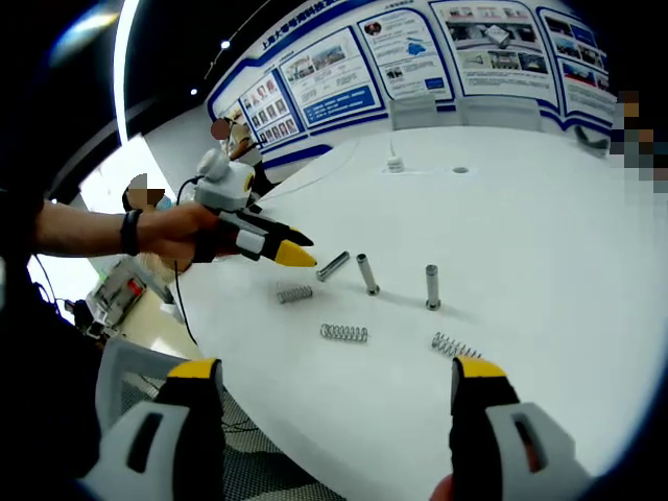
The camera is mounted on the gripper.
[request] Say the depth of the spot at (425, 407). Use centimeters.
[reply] 14.7 cm
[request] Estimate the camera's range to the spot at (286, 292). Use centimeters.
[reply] 31.4 cm
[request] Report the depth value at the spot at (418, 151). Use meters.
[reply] 0.614 m
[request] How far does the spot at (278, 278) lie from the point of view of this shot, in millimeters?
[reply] 366 mm
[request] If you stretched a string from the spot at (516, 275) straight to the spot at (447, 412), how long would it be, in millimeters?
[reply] 177 mm
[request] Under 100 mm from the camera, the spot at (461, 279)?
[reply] No
